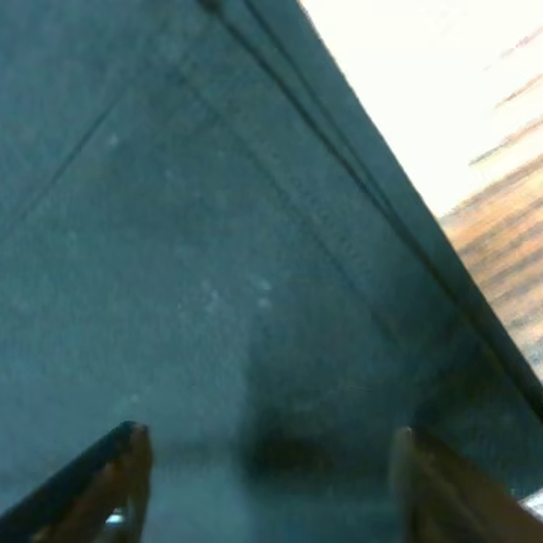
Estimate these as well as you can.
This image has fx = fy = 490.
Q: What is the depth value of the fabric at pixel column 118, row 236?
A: 15.4 centimeters.
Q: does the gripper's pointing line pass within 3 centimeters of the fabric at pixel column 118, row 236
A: No.
